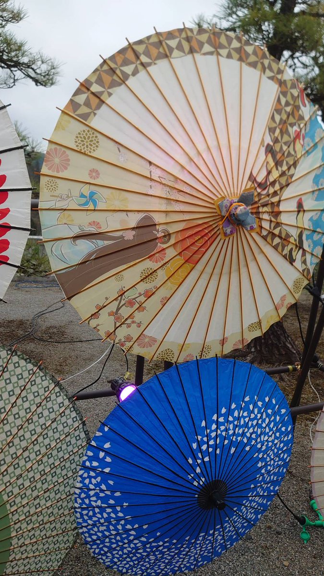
camera-nearest of the paper umbrella canopy at (185, 193) and the tree trunk at (270, 348)	paper umbrella canopy
the spot at (196, 204) observed depth (meters)	1.58
estimated depth of the spot at (243, 491) (meters)	1.40
d(the paper umbrella canopy at (185, 193), the tree trunk at (270, 348)) (meters)	2.52
the spot at (81, 260) depth (meters)	1.54
the spot at (172, 339) distance from lens (meters)	1.73
